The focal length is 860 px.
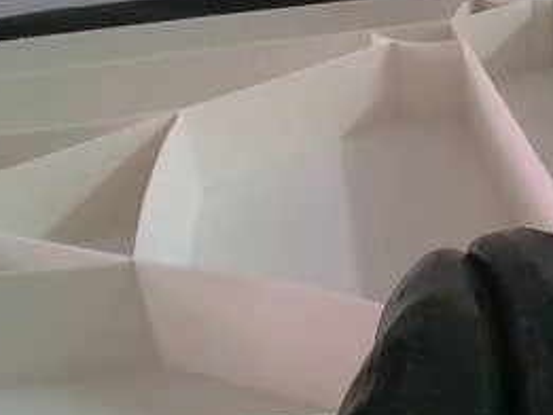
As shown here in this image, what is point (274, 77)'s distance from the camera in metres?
0.29

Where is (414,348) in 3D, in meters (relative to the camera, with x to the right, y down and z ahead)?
(0.011, 0.011, 0.068)

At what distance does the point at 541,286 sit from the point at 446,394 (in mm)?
14

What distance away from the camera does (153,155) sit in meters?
0.24

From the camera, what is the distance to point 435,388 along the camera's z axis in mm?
64

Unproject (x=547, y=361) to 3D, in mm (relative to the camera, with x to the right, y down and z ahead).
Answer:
(21, 12, 64)

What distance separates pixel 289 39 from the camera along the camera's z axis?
12.13 inches

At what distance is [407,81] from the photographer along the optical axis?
11.60 inches

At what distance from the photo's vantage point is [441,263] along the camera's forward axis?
3.28 inches

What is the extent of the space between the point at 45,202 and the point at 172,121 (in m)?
0.04

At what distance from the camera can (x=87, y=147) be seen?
0.790ft

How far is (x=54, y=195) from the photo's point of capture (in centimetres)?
23.6

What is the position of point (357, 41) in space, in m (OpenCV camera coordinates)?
(0.029, -0.059, 0.300)

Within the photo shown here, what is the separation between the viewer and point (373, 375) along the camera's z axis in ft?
0.23

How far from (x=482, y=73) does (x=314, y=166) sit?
6.2cm

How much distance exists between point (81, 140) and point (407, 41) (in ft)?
0.39
